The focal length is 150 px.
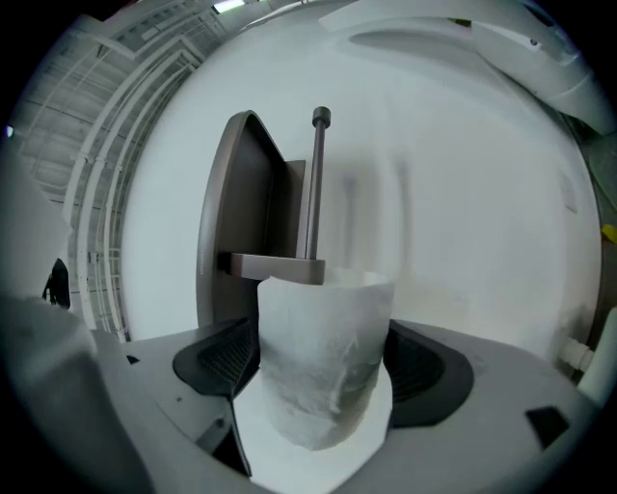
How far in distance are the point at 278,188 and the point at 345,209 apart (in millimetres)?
98

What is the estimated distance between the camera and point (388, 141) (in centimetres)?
17.2

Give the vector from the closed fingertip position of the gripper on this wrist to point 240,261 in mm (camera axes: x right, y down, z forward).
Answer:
(-50, -42, 3)

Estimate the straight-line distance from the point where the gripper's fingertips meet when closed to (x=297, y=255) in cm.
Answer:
8.8

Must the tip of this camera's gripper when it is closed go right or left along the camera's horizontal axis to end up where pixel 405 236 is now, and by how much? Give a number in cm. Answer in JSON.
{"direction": "right", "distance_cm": 12.5}

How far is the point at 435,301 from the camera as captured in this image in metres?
0.147

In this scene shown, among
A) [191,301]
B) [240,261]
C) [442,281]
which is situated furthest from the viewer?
[191,301]

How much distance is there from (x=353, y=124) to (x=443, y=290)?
275 mm

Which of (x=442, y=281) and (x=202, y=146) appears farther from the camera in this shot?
(x=202, y=146)

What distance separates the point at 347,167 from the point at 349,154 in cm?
2.2

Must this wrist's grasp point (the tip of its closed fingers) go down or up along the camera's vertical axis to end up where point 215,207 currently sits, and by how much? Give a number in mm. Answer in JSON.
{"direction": "up", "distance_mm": 84}

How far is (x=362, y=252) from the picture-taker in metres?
0.175

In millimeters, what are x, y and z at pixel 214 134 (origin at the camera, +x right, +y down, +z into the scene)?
(-260, -304, 288)

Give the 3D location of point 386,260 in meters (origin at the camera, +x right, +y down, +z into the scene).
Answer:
(0.093, 0.016, 0.169)

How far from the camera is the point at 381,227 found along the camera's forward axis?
0.565 ft

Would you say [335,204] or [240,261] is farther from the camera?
[335,204]

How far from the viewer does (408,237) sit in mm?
163

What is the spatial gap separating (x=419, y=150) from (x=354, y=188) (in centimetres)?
12.2

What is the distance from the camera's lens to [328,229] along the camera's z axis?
0.186 metres

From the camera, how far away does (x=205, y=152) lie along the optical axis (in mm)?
288

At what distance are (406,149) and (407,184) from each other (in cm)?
6.1

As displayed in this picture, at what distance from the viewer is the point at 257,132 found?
13.4cm

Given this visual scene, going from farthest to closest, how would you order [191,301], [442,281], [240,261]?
[191,301] > [442,281] > [240,261]

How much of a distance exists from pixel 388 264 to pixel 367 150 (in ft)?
0.538

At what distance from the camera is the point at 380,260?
0.170 metres

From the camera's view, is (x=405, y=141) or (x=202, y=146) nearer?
(x=405, y=141)

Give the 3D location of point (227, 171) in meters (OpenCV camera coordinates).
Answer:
(-0.067, -0.061, 0.099)
